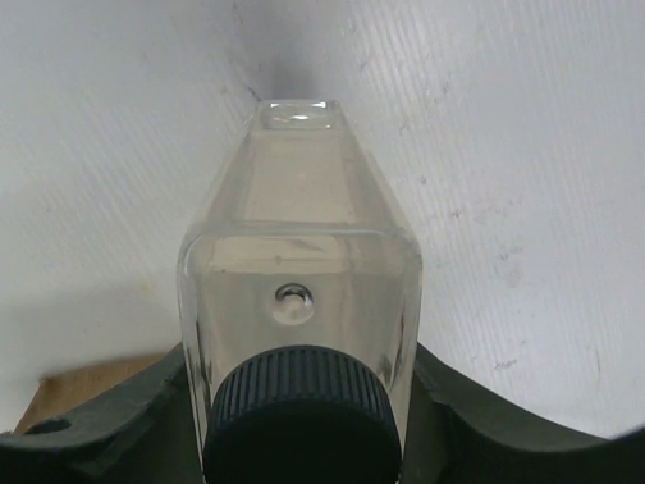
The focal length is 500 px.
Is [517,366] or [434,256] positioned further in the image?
[517,366]

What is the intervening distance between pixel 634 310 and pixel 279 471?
34.8cm

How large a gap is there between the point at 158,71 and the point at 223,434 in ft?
0.781

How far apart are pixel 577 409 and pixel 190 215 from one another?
1.091 feet

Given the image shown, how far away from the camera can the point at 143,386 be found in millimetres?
91

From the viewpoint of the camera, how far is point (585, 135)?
0.292m

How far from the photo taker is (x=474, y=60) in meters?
0.272

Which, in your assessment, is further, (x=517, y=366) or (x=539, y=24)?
(x=517, y=366)

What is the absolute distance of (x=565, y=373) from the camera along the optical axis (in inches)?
14.78

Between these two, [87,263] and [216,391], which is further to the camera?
[87,263]

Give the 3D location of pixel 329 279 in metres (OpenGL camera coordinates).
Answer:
(0.001, -0.007, -0.090)

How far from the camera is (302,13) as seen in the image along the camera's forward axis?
0.853 feet

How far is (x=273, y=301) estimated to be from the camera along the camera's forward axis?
0.091 m

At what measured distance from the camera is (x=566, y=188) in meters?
0.307

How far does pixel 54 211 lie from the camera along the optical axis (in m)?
0.306

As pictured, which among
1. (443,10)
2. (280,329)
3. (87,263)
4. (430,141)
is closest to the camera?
(280,329)

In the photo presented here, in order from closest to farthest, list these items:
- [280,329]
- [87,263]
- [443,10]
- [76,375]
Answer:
1. [280,329]
2. [443,10]
3. [87,263]
4. [76,375]

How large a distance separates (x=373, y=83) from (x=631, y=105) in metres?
0.145

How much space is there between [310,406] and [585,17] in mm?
269

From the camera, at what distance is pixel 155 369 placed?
100mm

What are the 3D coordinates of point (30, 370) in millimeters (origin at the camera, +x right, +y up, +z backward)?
(-222, -98, -363)

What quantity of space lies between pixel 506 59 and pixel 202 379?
0.244 m

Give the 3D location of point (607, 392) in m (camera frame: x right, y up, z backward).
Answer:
(0.221, -0.117, -0.385)
